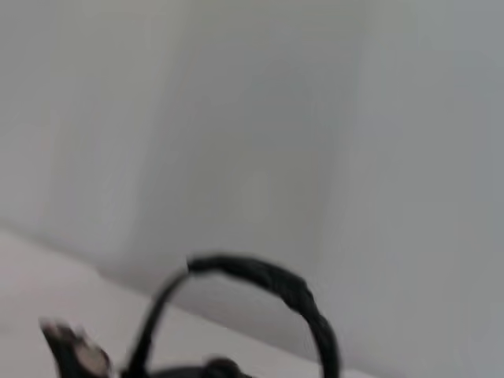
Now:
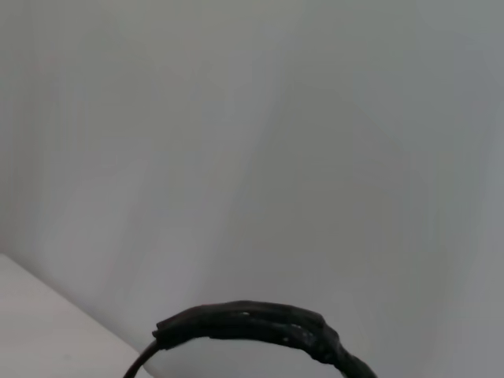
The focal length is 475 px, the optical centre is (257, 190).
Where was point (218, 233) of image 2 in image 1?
[149, 146]
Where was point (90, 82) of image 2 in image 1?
[4, 18]
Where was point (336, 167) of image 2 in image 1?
[242, 79]
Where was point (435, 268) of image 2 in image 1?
[321, 150]
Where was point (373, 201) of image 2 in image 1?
[273, 104]
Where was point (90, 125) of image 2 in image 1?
[9, 60]
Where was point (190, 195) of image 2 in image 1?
[119, 116]
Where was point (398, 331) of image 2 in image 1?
[298, 200]
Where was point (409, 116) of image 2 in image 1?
[296, 31]
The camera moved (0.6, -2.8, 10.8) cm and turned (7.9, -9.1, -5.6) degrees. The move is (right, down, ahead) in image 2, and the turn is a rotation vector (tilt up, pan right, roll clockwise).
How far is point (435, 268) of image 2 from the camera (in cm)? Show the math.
Match in image 1: (321, 150)
Lens distortion: small
Without the rotation = (321, 150) rotated by (-7.9, 9.1, 5.6) degrees = (401, 226)
Shift in y = 226 - 268 = -42 px
Pixels from centre = 226 - 190 = 36 px
Depth = (focal length * move down - pixels from centre * move ahead) / shift = (475 * (-2.8) - 36 * 10.8) / (-42) = (-1330 - 388.8) / (-42) = -1718.8 / (-42) = 40.9 cm
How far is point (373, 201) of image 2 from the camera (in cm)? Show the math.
Match in image 1: (273, 104)
Lens distortion: small
Without the rotation = (273, 104) rotated by (-7.9, 9.1, 5.6) degrees = (354, 175)
Shift in y = 175 - 201 = -26 px
Pixels from centre = 175 - 190 = -15 px
Depth = (focal length * move down - pixels from centre * move ahead) / shift = (475 * (-2.8) - (-15) * 10.8) / (-26) = (-1330 - (-162)) / (-26) = -1168 / (-26) = 44.9 cm
